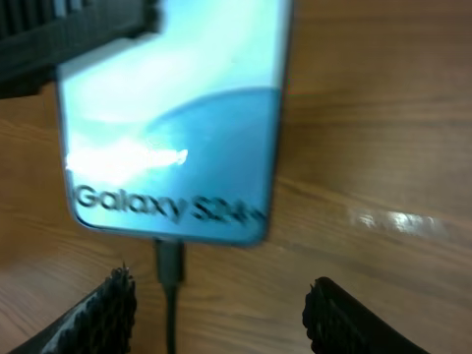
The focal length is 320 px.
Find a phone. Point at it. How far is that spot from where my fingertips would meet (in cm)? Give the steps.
Where the fingertips would meet: pixel (227, 292), depth: about 9.5 cm
Phone: pixel (170, 96), depth: about 10.3 cm
Ahead = object depth - fingertip depth = 10.3 - 9.5 = 0.8 cm
Right of the fingertips: about -1.8 cm
Down from the fingertips: about -6.0 cm
Distance = sqrt(ahead^2 + right^2 + down^2) = sqrt(0.8^2 + (-1.8)^2 + (-6.0)^2) = 6.3 cm
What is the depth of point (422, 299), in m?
0.315
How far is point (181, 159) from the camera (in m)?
0.110
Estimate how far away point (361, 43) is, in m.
0.376
